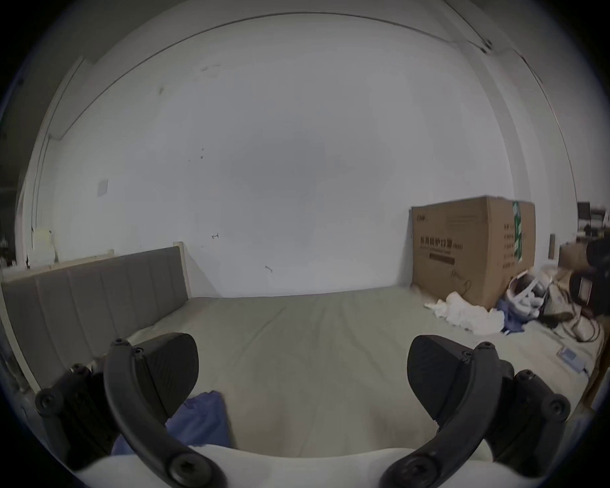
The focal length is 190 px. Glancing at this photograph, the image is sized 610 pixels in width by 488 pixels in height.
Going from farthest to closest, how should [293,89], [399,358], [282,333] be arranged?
[293,89]
[282,333]
[399,358]

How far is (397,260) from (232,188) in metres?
1.135

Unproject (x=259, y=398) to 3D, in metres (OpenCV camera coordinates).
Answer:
(-0.108, 0.368, 0.341)

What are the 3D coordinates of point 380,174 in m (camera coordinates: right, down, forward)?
(0.471, -0.434, 1.067)

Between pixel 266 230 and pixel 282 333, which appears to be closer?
pixel 282 333

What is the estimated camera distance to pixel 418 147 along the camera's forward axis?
1041 millimetres

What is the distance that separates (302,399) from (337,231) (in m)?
0.898

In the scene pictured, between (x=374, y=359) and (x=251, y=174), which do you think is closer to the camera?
(x=374, y=359)

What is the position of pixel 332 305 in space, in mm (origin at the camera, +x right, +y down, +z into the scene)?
(138, 306, 894)

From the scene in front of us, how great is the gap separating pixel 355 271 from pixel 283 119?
106.6 centimetres

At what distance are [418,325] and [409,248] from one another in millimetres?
644

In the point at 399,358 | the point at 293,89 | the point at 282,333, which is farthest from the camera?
the point at 293,89

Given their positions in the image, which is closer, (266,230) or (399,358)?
(399,358)

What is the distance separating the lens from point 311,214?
1094 millimetres

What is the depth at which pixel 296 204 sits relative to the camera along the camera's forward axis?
3.574 ft

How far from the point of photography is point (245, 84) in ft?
3.320

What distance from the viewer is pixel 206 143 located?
1.054m

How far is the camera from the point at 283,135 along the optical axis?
41.34 inches

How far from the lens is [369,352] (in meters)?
0.496

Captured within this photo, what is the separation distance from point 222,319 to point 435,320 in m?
0.929

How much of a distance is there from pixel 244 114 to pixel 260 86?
0.857 feet

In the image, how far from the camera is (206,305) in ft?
3.195

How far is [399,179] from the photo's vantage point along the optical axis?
1.068 metres
